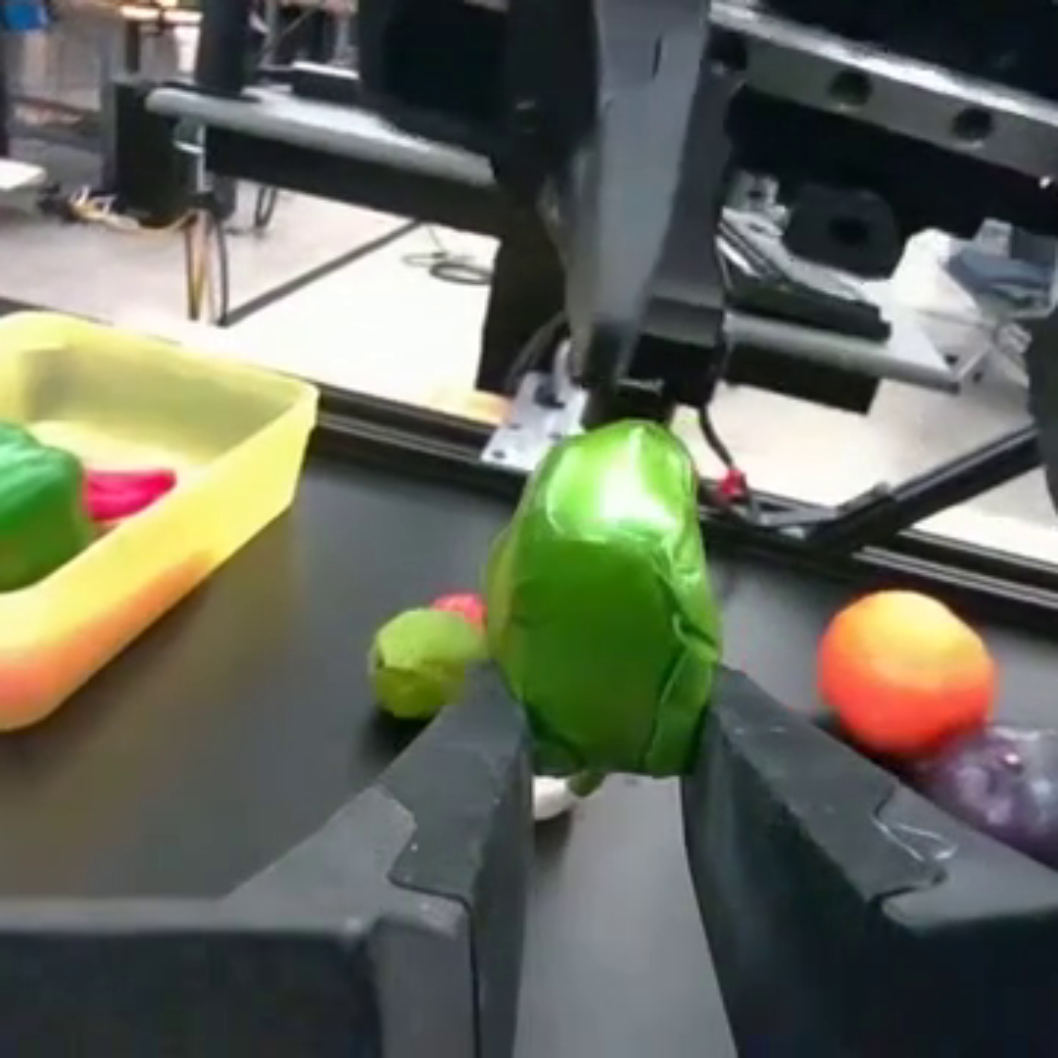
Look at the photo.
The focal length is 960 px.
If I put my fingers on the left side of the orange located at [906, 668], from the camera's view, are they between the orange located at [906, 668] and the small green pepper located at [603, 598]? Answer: Yes
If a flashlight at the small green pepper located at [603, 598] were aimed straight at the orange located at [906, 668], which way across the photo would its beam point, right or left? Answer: Right
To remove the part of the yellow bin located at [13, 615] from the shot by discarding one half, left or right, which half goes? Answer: Left
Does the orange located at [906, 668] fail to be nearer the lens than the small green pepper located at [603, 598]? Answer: Yes
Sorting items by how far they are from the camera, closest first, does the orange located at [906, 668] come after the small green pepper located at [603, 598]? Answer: Yes
